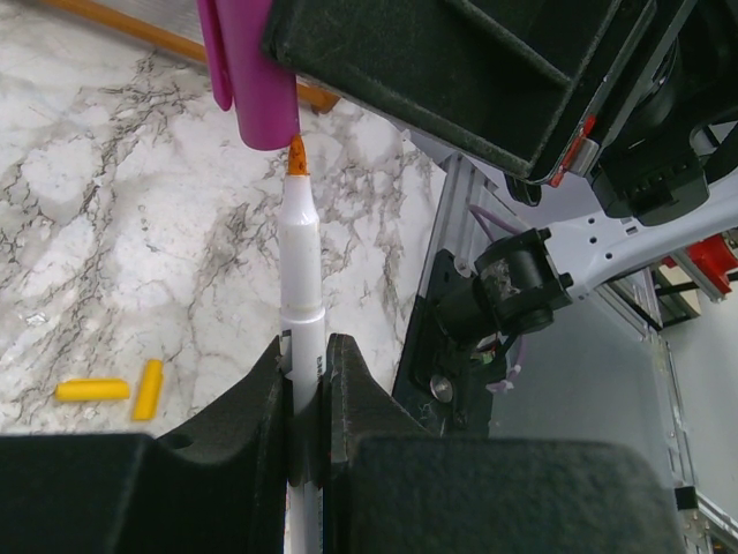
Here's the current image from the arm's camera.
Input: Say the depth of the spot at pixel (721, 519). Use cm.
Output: 76.1 cm.
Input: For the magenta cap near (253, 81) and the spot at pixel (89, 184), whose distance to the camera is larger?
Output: The spot at pixel (89, 184).
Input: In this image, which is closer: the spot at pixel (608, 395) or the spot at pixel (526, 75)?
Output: The spot at pixel (526, 75).
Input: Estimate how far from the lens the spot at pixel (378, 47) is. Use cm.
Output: 8.8 cm.
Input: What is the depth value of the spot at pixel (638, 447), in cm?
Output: 73.1 cm.
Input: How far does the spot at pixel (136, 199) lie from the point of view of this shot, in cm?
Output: 38.6 cm.
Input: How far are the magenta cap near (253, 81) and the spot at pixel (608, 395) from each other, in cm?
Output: 78.2 cm.
